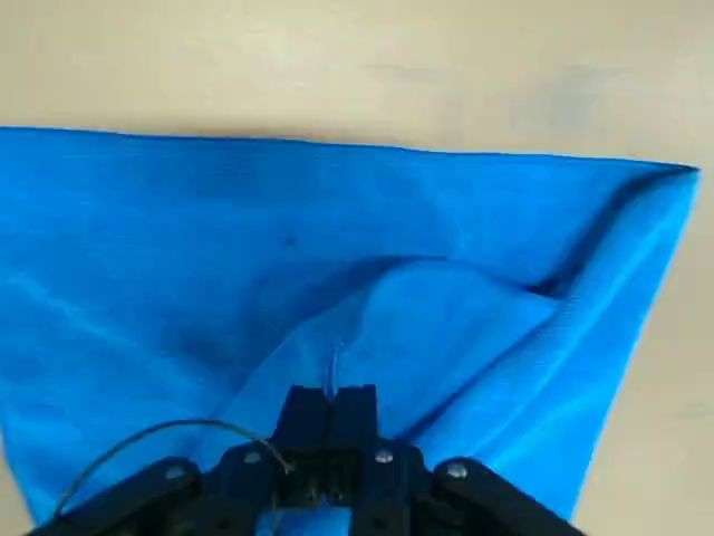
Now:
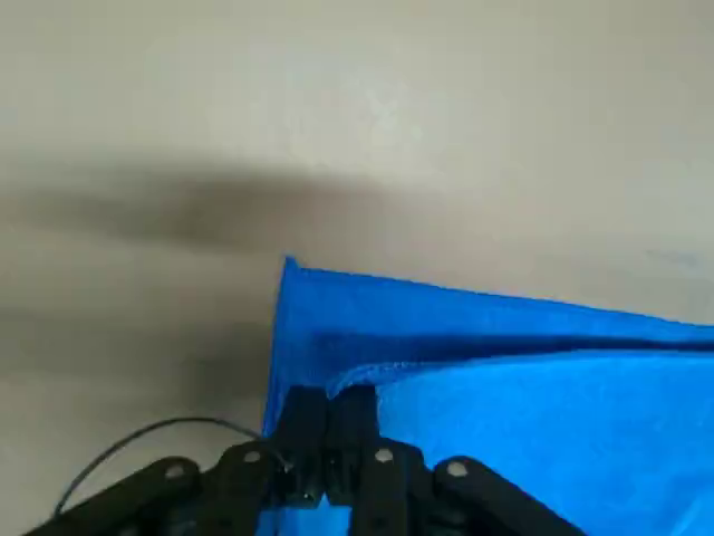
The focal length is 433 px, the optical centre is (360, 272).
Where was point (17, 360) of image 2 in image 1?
out of view
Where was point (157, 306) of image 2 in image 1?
out of view
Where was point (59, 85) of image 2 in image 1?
out of view
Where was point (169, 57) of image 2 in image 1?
out of view
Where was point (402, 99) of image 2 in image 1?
out of view
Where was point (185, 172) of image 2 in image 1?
out of view
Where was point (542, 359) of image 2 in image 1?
[266, 205]
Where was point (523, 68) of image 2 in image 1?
out of view
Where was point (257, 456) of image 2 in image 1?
on the gripper
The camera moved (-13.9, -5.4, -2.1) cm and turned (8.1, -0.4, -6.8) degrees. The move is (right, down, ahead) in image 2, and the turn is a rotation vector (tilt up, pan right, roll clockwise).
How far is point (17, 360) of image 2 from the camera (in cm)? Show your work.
Same point in image 1: out of view, so can't triangulate
Depth by eye ≈ 20.1 cm
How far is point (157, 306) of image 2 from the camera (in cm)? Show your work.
Same point in image 1: out of view, so can't triangulate
Depth by eye ≈ 20.4 cm
